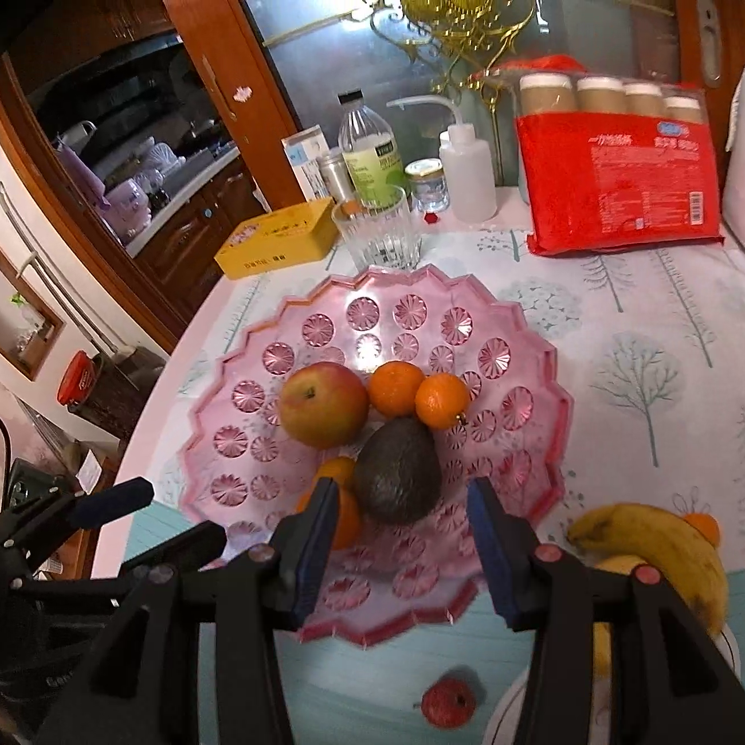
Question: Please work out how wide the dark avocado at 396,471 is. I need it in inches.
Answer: Width-wise, the dark avocado at 396,471 comes in at 2.1 in.

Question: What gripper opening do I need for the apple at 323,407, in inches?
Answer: The real-world width of the apple at 323,407 is close to 2.6 in.

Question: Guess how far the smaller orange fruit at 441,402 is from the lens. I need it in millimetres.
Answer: Along the camera's viewing axis, the smaller orange fruit at 441,402 is 229 mm out.

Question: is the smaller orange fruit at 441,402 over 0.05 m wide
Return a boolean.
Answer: False

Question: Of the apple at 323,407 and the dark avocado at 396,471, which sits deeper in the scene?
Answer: Between the apple at 323,407 and the dark avocado at 396,471, the greater distance from the camera belongs to the apple.

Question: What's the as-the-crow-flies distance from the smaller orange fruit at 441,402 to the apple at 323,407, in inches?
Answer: In the real scene, the smaller orange fruit at 441,402 and the apple at 323,407 are separated by 3.2 in, point to point.

